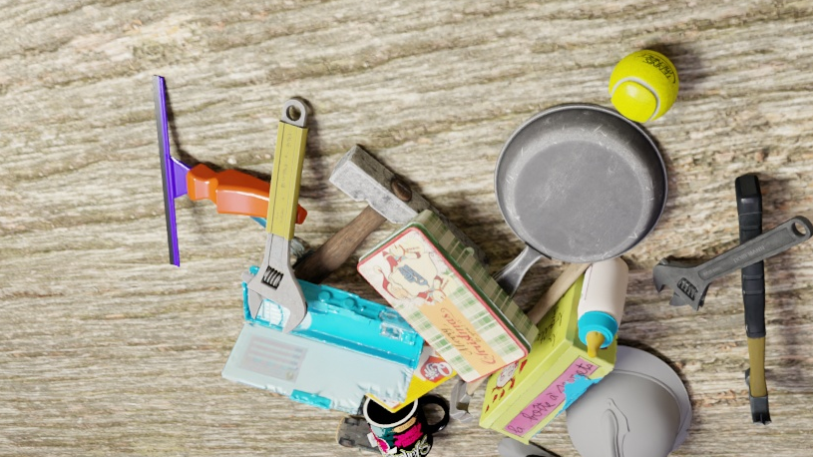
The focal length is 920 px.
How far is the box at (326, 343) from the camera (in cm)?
111.4
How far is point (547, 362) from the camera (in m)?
1.115
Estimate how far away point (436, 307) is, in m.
1.038
